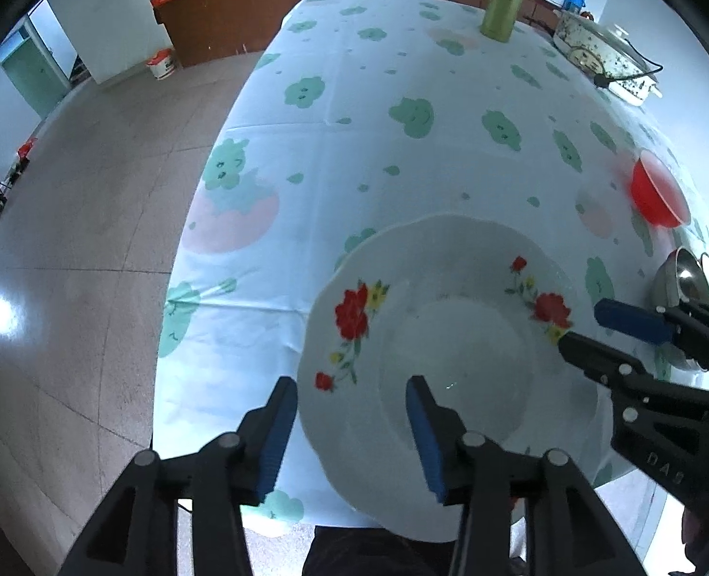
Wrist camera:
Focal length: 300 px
**Question:** What distance is there between point <308, 335> and the white plate located at <436, 346>, in centimetres?
**Answer:** 7.9 cm

**Question:** If you measured straight from point <273, 407> to point <262, 321> with a ruler, what would you get, in centimetres?
**Answer:** 10.5 cm

**Question:** Say the depth of the white plate located at <436, 346>. I need it in centimetres.
**Answer:** 16.7 cm

**Question:** point <262, 321> further than 30 cm from cam
**Answer:** no

**Question:** Check if point <220, 382> is closer to camera than point <437, 487>.
**Answer:** no

